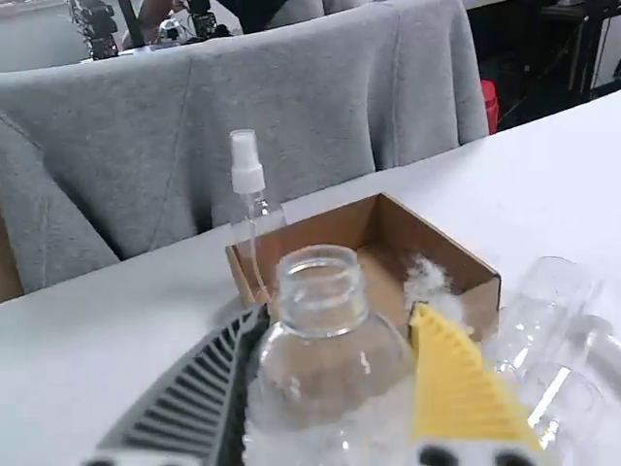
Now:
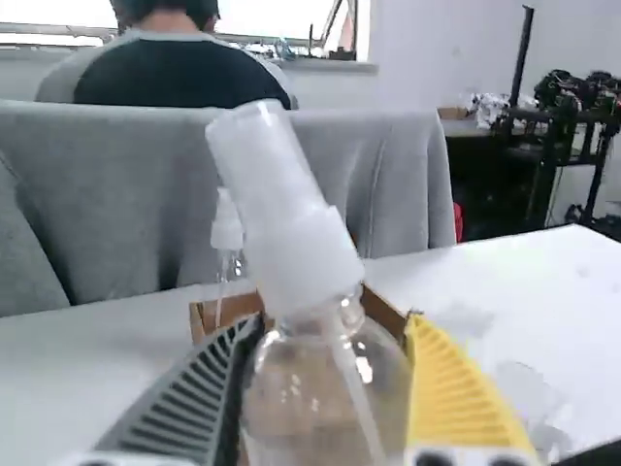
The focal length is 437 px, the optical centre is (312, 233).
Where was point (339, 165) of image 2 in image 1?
[353, 75]
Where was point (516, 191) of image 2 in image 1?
[556, 55]
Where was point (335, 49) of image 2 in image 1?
out of view
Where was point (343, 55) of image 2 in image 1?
out of view
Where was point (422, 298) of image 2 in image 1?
[456, 202]
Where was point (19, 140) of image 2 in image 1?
[30, 112]
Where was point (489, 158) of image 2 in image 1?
[523, 22]
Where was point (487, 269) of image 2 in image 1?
[524, 159]
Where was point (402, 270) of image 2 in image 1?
[433, 175]
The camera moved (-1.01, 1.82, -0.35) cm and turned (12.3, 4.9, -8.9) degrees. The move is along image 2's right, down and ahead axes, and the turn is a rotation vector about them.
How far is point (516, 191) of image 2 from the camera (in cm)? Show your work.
In image 1: (556, 55)
Lens distortion: small
With the camera's turn undone = (556, 55) rotated by (-12.3, -4.9, 8.9) degrees = (514, 194)
Shift in y = 194 - 191 = 3 px, too small to triangulate
Estimated depth: about 204.8 cm
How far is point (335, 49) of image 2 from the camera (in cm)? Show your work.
In image 1: out of view, so can't triangulate
Estimated depth: about 227.7 cm
